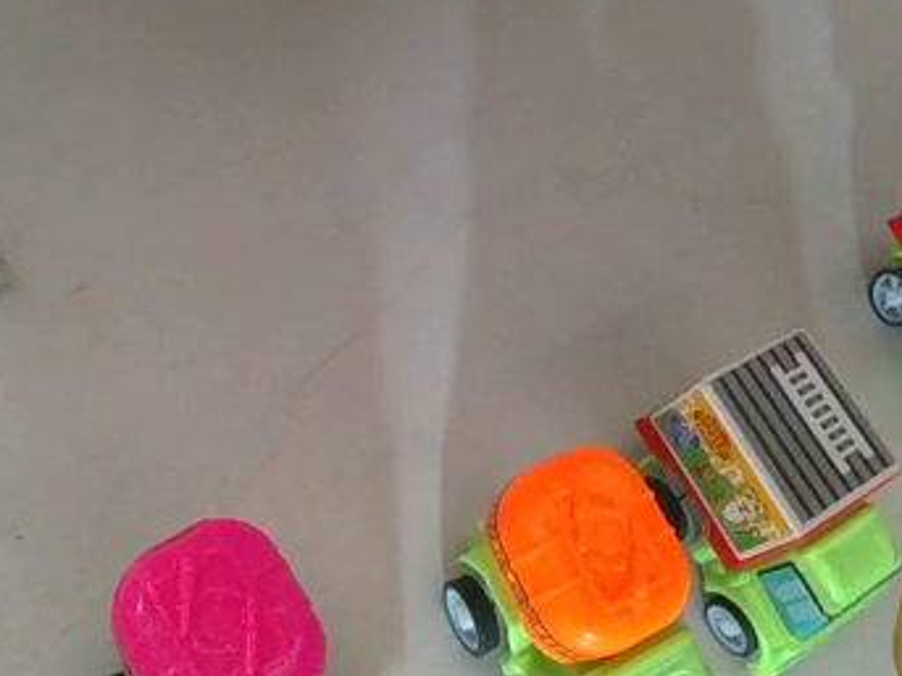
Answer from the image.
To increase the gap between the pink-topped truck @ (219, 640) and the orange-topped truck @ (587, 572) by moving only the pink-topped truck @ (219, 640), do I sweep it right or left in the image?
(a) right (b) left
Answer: b
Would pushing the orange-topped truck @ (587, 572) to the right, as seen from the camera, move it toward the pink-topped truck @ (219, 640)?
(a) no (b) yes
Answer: a
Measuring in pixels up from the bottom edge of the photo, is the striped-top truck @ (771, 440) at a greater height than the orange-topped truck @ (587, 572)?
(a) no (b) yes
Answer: b
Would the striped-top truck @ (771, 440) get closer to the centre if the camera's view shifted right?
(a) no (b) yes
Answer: b
